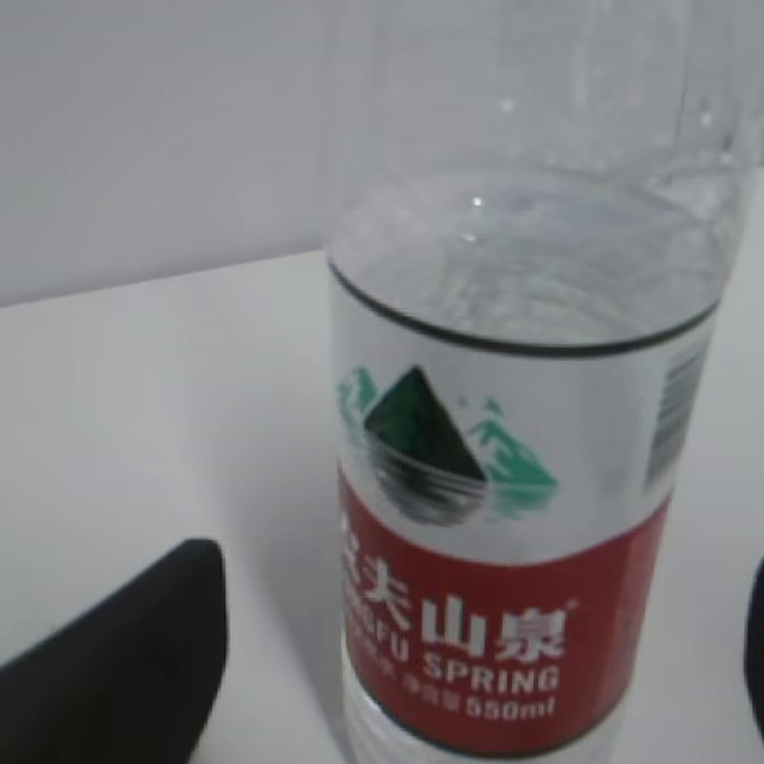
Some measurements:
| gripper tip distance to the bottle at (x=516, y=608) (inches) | 0.4 |
